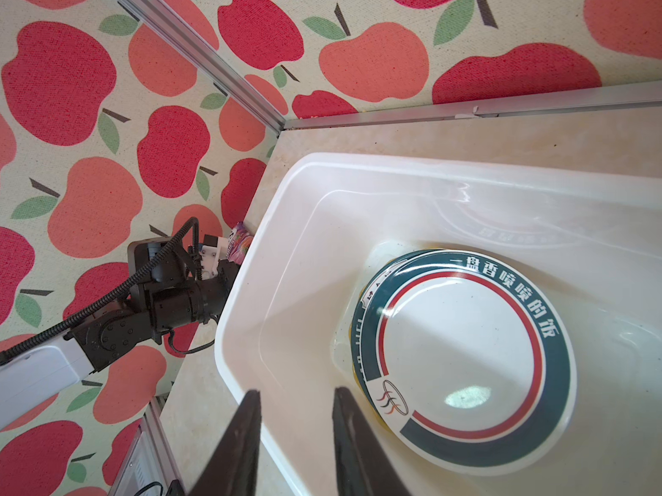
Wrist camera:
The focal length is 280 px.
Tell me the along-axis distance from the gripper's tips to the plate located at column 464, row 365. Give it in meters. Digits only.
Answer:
0.129
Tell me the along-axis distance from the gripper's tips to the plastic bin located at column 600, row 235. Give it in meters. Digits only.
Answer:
0.087
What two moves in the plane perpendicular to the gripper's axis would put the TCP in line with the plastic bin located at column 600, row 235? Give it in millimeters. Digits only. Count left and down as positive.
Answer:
[-175, -20]
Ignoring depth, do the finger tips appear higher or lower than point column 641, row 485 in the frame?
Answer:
higher
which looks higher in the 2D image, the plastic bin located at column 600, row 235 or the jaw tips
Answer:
the plastic bin located at column 600, row 235
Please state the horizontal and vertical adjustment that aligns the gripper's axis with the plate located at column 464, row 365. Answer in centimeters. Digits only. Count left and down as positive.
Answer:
[-15.9, 12.2]
